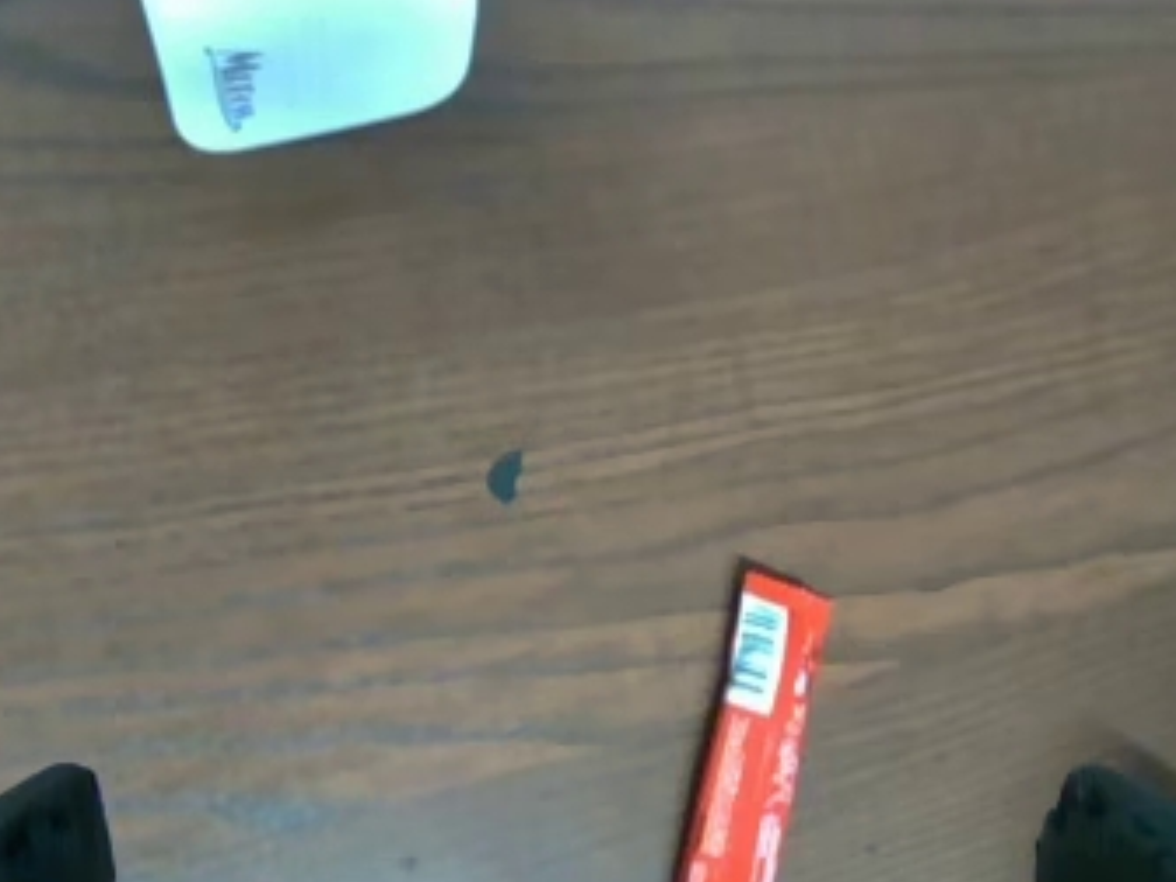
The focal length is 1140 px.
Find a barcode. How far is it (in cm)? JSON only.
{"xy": [761, 621], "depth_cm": 34.4}
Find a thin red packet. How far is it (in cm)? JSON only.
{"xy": [729, 862], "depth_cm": 32.7}
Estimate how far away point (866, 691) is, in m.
0.36
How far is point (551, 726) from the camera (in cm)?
33.2
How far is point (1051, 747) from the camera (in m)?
0.37
